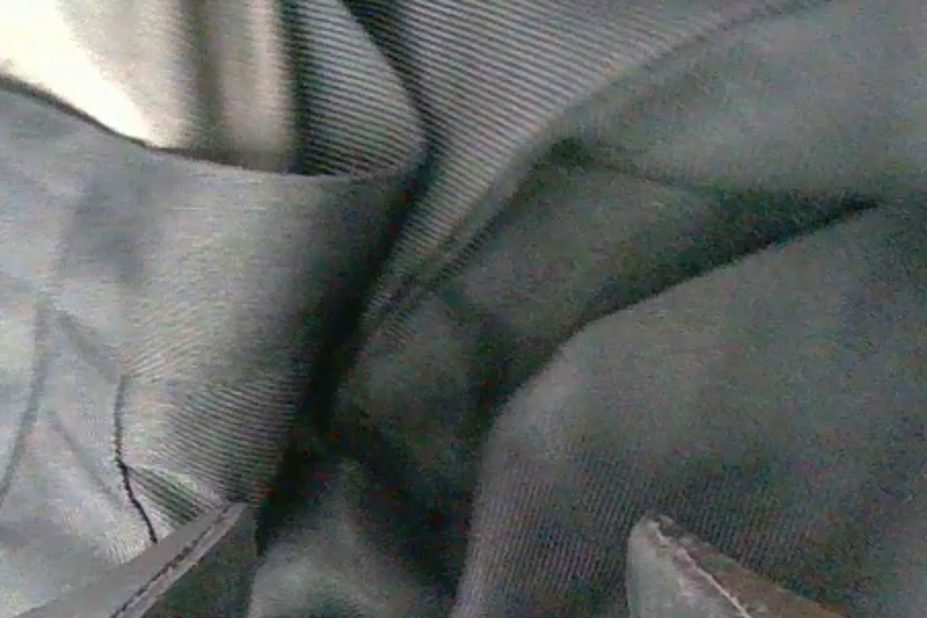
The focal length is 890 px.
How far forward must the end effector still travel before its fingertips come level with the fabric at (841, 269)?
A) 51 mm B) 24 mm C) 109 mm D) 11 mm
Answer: B)
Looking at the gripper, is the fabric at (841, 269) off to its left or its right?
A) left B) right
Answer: B)
